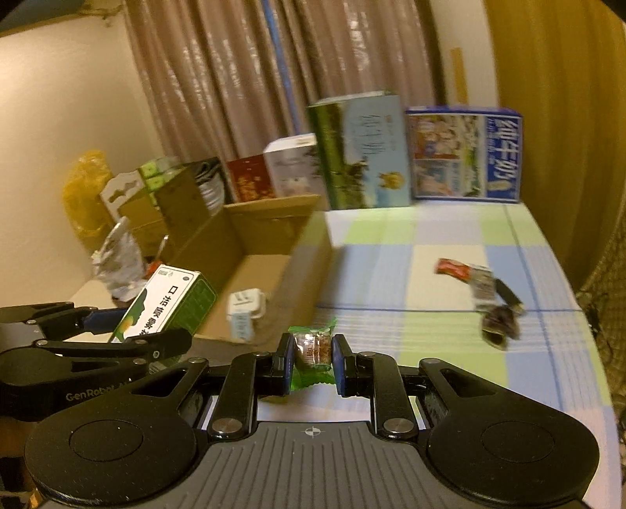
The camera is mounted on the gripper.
Pixel (116, 161) appears at a camera distance of 152.6 cm.
Pixel (231, 64) appears at a camera distance of 131.7 cm.
The checked worktop @ (430, 243) appears at a camera distance of 54.7 cm.
The green wrapper @ (313, 352) appears at a camera distance of 12.7 cm.
Pixel (376, 64) appears at a camera distance of 117.2 cm.
Pixel (329, 120) appears at a camera distance of 58.2 cm.
The distance of the checked worktop @ (430, 243) from the green wrapper @ (313, 352) is about 48.9 cm.
The distance from the camera to pixel (316, 109) exceeds that to pixel (160, 282) by 36.1 cm.
